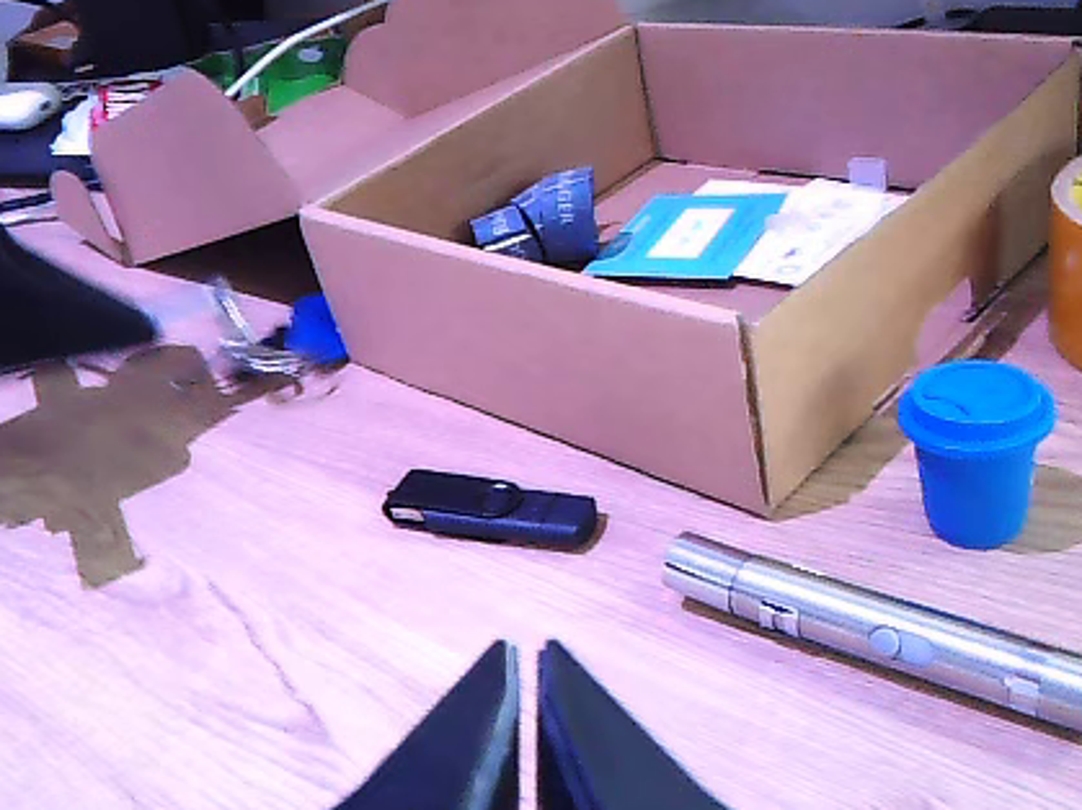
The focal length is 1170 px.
- I need the width of the blue cup near [974, 419]. Answer in meters.
- ~0.032 metres
- length the blue cup near [974, 419] please
Answer in meters.
- ~0.049 metres
- What depth would a depth sensor at the camera report for the cardboard box near [584, 83]? Answer in meters.
- ~0.524 metres
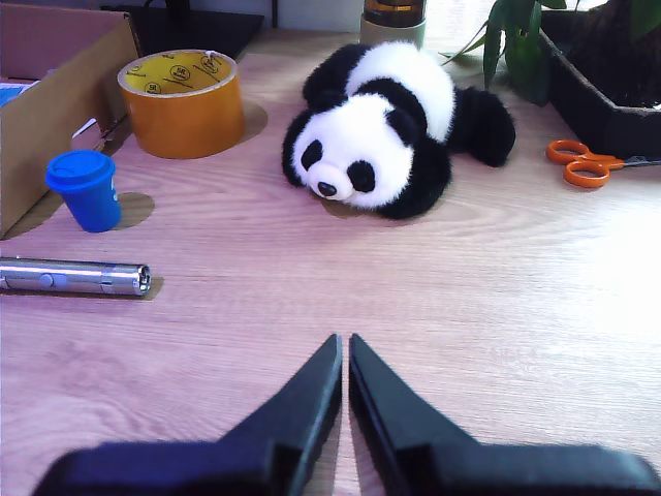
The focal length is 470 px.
- What depth would a depth sensor at the camera report for the tan tape roll? Answer in meters.
- ~0.331 metres
